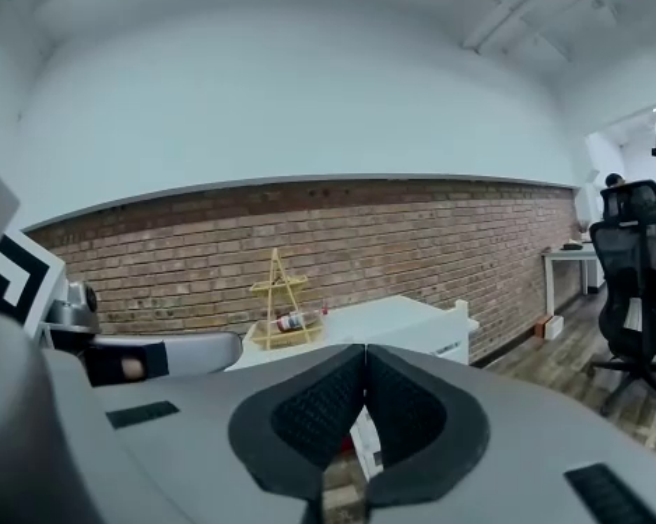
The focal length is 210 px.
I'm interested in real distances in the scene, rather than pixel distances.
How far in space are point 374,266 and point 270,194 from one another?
2.206 feet

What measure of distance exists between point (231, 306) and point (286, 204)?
1.932ft

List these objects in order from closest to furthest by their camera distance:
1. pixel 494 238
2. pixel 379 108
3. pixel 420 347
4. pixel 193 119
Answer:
pixel 420 347, pixel 193 119, pixel 379 108, pixel 494 238

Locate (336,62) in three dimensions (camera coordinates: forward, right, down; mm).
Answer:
(967, 2, -1187)

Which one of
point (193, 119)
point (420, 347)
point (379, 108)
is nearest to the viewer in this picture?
point (420, 347)

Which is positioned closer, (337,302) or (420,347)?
(420,347)

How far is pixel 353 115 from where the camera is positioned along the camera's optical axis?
3.249ft

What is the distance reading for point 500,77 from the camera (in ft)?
3.775

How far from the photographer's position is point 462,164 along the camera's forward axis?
3.557ft

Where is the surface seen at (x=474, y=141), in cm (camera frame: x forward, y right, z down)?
(110.1, 98.5, -82.7)

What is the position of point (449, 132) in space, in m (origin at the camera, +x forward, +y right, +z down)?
(1.073, 0.760, -0.840)

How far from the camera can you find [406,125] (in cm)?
103.1

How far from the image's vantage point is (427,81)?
3.437ft

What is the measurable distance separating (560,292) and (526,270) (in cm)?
75.2

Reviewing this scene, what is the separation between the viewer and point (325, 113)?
972 mm

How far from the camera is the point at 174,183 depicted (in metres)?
0.891

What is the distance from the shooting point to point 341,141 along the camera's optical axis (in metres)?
0.987

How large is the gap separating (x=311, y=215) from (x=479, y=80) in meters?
1.810

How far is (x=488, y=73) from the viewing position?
44.49 inches

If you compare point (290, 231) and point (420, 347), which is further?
point (290, 231)

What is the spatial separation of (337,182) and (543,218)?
2.004m

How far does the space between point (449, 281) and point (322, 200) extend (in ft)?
3.073
